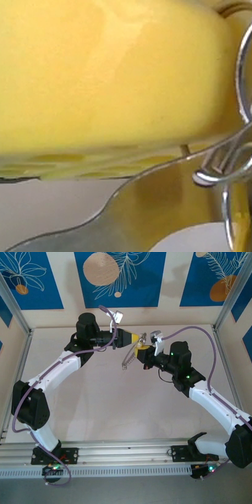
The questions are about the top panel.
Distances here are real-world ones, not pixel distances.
The spot at pixel (63, 80) lies at a distance from the spot at pixel (16, 142) of about 1.1 centimeters.
The spot at pixel (197, 86) lies at a distance from the spot at pixel (234, 41) of about 0.8 centimeters.
The spot at pixel (136, 137) lies at a distance from the spot at pixel (11, 124) of about 1.6 centimeters.
From the viewpoint of this photo, the spot at pixel (63, 80) is 6.4 centimeters away.
The distance between the lens and the spot at pixel (16, 142) is 6.7 centimeters.
